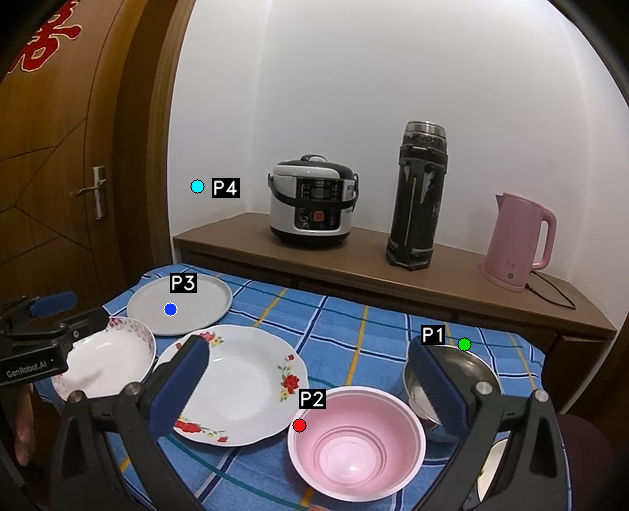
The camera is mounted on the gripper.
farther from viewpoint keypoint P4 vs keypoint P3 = Keypoint P4.
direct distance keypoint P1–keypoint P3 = 48.4 centimeters.
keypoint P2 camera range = 15.5 centimeters.
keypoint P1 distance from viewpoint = 31.5 centimeters.
